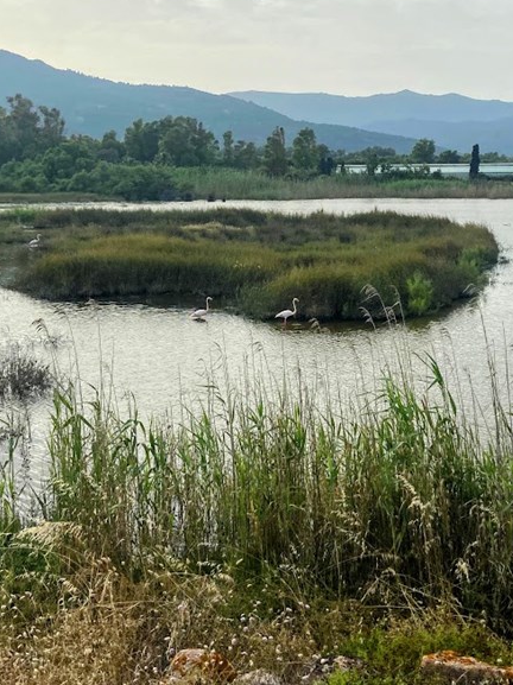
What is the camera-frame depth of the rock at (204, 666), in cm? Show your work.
Edges: (167, 672), (235, 671)
True span parallel to the image plane ≈ 31.2 cm
Span in pixels = √((235 - 167)² + (672 - 671)²) = 68 px
Focal length ≈ 900 px
Distance = focal length · true span / span in pixels = 900 · 31.2 / 68 = 412.9 cm
